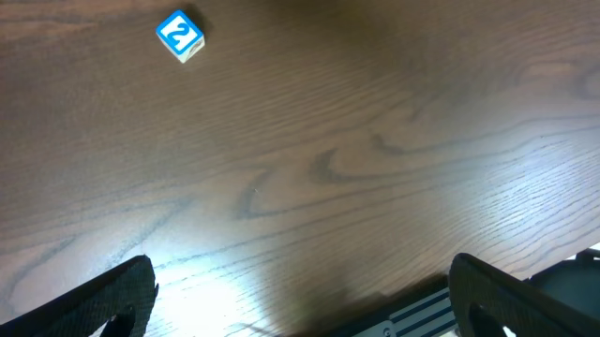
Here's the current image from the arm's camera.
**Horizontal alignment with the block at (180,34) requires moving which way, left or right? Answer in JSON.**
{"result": "left"}

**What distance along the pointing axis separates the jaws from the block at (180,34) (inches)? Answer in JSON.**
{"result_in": 8.6}

